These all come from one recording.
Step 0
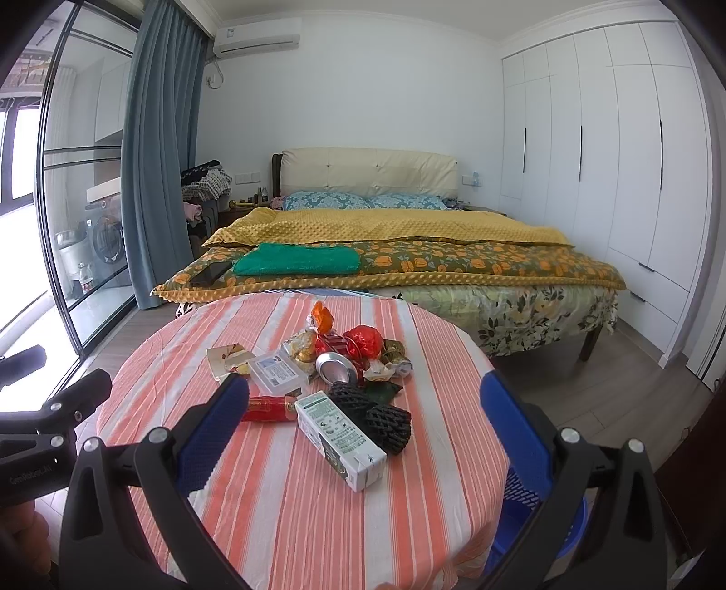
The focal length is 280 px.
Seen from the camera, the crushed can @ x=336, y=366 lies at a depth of thirty-eight centimetres.
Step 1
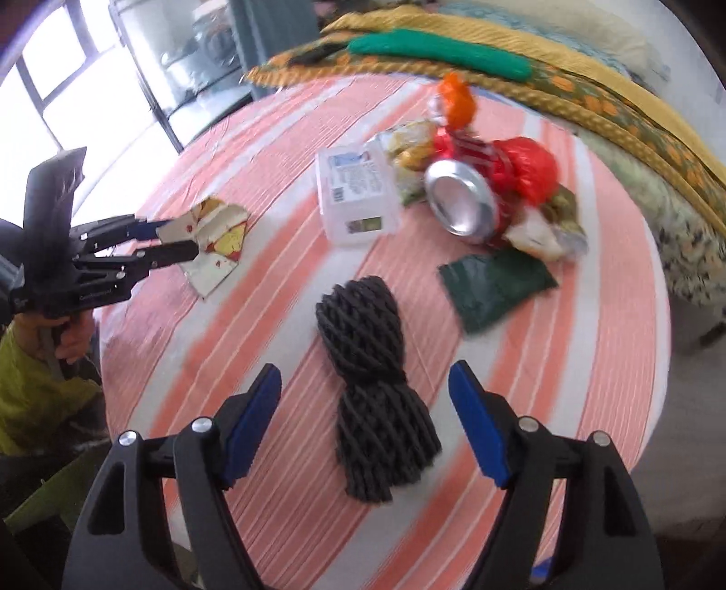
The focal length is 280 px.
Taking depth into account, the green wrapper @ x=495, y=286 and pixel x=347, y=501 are seventeen centimetres apart.
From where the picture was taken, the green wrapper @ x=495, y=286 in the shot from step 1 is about seventeen centimetres away.
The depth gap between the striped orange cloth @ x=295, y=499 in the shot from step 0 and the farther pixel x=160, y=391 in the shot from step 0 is eleven centimetres.
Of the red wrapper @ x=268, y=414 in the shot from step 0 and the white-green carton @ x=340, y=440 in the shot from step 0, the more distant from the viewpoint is the red wrapper.
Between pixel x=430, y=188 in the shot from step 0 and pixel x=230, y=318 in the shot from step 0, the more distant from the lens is pixel x=430, y=188 in the shot from step 0.
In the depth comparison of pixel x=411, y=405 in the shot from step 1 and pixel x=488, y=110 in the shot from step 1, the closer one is pixel x=411, y=405 in the shot from step 1.
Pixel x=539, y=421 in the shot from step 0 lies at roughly seven centimetres from the camera.
